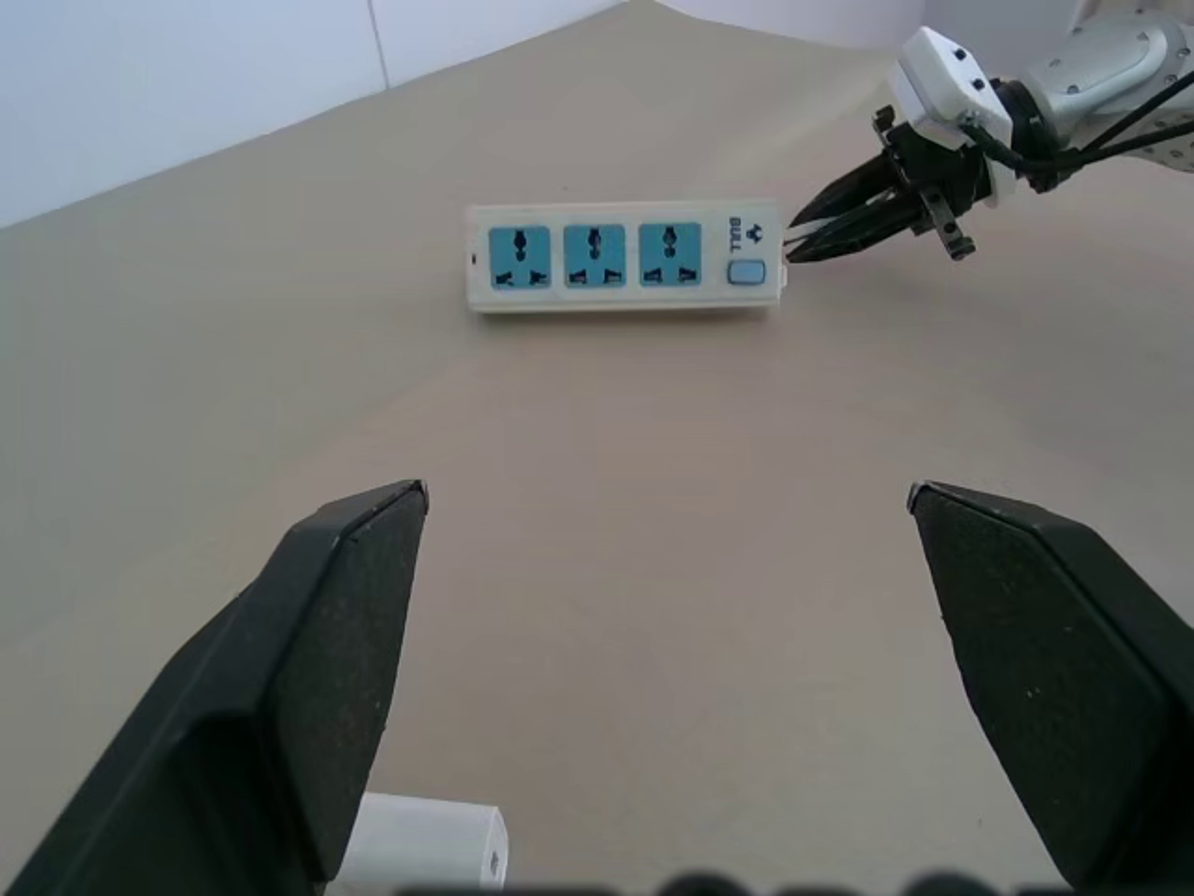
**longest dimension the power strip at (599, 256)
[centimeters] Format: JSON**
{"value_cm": 16.4}

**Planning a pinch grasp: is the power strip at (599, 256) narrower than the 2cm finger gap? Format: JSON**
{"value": false}

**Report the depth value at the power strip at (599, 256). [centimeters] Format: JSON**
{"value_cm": 38.4}

